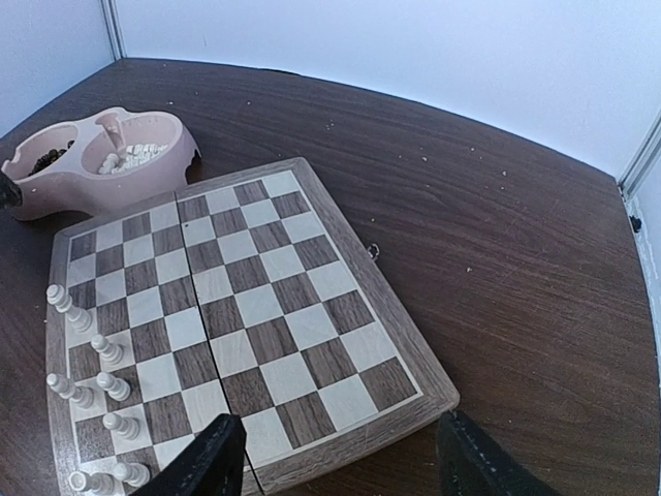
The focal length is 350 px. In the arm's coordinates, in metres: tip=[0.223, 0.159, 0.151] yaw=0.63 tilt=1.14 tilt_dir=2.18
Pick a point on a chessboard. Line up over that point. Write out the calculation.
Chessboard: at (246, 305)
Going straight down, the gripper lands at: (332, 468)
Error right in the picture ≈ -0.064 m
Error up in the picture ≈ 0.115 m
Picture right, in the arm's axes = (cos(yaw), sin(yaw)) = (cos(0.63), sin(0.63)) = (0.808, 0.589)
Picture up, in the arm's axes = (-sin(yaw), cos(yaw)) = (-0.589, 0.808)
Move = error right * picture right + error up * picture up = -0.064 * (0.808, 0.589) + 0.115 * (-0.589, 0.808) = (-0.119, 0.055) m
Goal = tip + move = (0.223, 0.159) + (-0.119, 0.055) = (0.104, 0.214) m
Length of the move = sqrt((-0.119)^2 + 0.055^2) = 0.131 m
Lined up before the move (within 0.02 m)? 0.131 >= 0.02, so no
